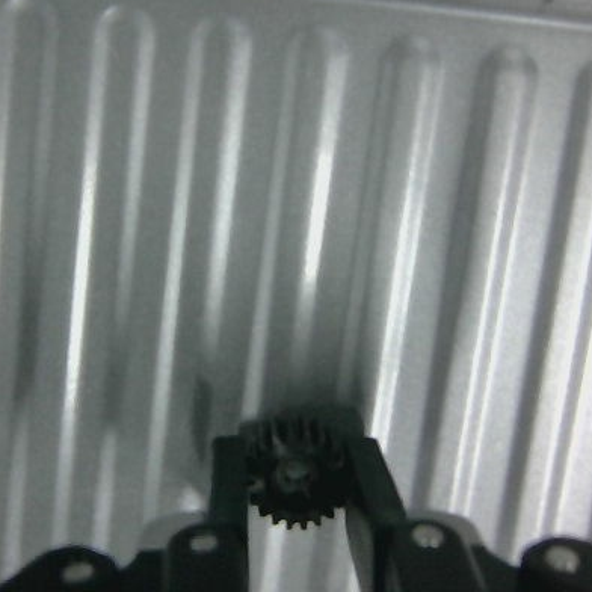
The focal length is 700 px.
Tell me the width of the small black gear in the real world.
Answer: About 2.0 centimetres, judging by the image.
